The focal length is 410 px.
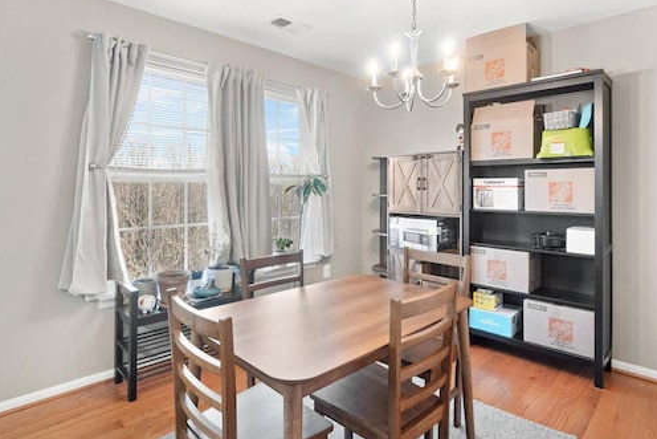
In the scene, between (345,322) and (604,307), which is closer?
(345,322)

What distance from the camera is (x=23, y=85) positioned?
7.62 ft

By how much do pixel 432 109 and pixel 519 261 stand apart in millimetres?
1681

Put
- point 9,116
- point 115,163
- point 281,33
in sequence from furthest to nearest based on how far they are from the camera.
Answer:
1. point 281,33
2. point 115,163
3. point 9,116

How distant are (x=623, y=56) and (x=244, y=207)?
2.95 metres

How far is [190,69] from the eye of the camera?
3.05 m

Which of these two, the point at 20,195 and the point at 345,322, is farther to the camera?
the point at 20,195

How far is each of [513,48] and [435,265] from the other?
1.89m

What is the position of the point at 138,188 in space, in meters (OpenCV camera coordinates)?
(-1.36, -0.22, 2.87)

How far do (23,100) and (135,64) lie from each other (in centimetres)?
70

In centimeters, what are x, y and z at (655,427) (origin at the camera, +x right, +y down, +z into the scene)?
(179, 115, 231)

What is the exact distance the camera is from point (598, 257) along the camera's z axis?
9.15 ft

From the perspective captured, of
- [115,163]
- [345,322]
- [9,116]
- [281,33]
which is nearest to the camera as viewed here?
[345,322]

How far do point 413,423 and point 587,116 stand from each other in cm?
247

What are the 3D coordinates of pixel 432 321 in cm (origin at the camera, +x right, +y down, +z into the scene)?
(42, 42, 169)

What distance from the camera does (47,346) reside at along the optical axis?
2.46 m

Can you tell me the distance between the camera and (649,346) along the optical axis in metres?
2.91

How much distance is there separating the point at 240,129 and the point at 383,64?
63.4 inches

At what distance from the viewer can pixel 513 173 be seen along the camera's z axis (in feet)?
11.4

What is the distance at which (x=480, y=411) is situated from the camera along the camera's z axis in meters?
2.43

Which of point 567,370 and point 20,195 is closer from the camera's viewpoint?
point 20,195

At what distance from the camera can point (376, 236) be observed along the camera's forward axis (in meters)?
4.50

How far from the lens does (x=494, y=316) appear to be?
10.6 feet
